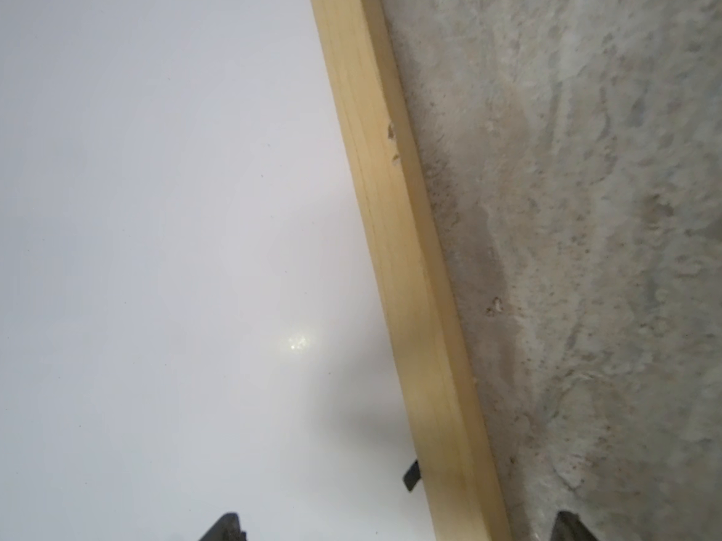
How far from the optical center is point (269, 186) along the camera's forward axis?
147 mm

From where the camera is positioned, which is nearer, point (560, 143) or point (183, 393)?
point (560, 143)

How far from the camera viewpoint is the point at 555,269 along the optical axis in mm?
101

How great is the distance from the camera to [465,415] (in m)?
0.104

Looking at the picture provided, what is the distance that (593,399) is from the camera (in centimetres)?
9.5

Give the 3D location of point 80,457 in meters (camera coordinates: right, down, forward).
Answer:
(-0.136, 0.087, 0.211)

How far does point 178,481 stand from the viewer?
173 mm

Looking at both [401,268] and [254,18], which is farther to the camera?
[254,18]

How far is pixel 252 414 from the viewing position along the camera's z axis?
0.498 ft

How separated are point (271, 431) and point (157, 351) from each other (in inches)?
2.53

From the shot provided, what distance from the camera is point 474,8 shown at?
113mm

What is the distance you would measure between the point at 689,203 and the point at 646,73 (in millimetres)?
30

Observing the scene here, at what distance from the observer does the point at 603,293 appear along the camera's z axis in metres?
0.094

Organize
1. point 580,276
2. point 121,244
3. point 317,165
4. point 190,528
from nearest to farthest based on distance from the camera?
point 580,276
point 317,165
point 190,528
point 121,244

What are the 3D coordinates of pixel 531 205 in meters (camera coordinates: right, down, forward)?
(0.044, -0.015, 0.104)

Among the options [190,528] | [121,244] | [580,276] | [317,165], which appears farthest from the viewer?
[121,244]

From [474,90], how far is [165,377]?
0.154m

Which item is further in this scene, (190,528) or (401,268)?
(190,528)

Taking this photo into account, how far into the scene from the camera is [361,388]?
12.9 cm

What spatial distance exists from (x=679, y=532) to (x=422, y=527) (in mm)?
66

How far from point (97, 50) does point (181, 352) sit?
0.431 feet

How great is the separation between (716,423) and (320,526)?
118 mm

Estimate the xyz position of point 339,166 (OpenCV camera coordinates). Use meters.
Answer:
(-0.006, -0.030, 0.134)
